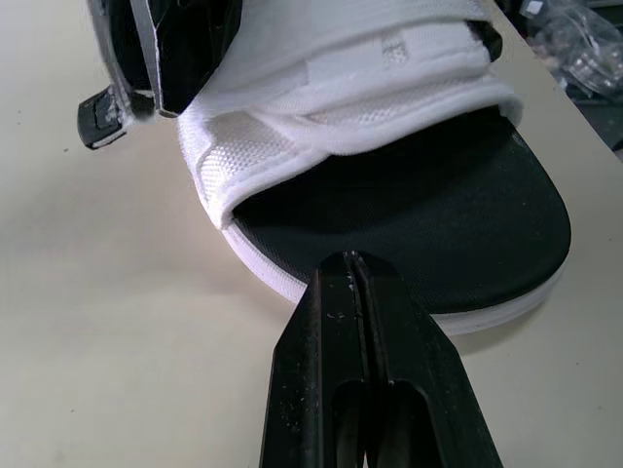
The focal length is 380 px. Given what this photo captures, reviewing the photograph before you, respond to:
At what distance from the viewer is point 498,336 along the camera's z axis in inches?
4.02

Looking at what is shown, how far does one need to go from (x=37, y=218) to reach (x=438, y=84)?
0.460ft

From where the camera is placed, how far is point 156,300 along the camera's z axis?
0.370 feet

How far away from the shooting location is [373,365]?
0.193 ft

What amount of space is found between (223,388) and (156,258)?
4.7 cm

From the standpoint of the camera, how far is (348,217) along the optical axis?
113 mm

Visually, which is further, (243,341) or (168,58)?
(243,341)

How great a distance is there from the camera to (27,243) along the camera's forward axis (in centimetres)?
12.8

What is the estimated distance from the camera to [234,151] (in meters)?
0.106

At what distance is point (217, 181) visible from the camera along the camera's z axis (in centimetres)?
10.9

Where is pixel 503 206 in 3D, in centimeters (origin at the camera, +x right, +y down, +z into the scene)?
(5.7, -0.8, 11.4)

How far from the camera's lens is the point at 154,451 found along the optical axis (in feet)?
0.300

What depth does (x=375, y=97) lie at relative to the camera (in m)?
0.096

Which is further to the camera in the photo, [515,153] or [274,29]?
[515,153]

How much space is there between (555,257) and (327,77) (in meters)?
0.081

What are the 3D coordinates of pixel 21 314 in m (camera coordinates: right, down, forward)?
(-0.090, 0.025, 0.113)

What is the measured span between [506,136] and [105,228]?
0.458 feet

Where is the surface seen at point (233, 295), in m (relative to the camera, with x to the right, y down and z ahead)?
(-0.024, 0.019, 0.112)

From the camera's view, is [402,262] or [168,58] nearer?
[168,58]

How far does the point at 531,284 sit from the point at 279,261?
0.070m

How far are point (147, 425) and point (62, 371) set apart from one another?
0.030 m
